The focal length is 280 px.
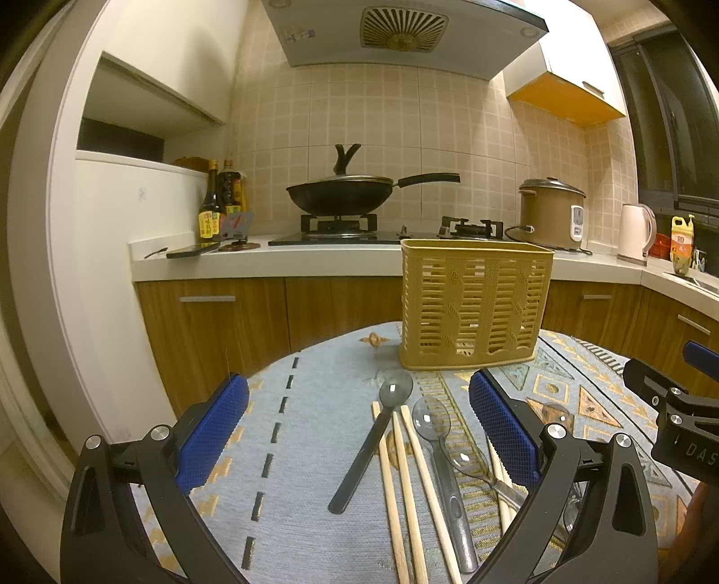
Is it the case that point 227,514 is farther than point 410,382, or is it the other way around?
point 410,382

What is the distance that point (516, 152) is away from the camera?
978mm

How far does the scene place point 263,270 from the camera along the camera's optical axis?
1.654 feet

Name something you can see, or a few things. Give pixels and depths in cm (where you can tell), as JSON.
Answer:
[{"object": "dark spoon", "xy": [370, 442], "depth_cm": 21.2}, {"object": "clear grey spoon", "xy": [438, 457]}, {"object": "wok", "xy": [341, 192], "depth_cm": 66.3}, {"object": "tan slatted utensil basket", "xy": [473, 306], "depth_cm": 28.7}, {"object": "kitchen counter", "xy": [279, 258], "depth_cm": 49.9}]

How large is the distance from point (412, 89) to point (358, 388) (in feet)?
3.83

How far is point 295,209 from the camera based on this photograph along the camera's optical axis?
104.1cm

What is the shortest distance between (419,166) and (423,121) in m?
0.20

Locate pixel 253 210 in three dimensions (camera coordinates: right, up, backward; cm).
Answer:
(-43.2, 35.7, -103.0)

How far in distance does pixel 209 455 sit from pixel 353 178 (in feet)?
2.18

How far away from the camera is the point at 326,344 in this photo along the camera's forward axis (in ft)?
1.27

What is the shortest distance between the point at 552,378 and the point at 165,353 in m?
0.79

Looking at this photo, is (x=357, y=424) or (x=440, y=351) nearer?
(x=357, y=424)

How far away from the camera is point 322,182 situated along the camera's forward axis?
25.19 inches

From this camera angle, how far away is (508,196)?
103.9 centimetres

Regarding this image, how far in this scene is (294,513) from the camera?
14.4cm

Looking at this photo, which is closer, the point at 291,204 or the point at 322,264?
the point at 322,264

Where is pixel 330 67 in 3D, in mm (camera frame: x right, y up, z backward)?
(-122, 969, -863)

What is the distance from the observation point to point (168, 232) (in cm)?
64.5
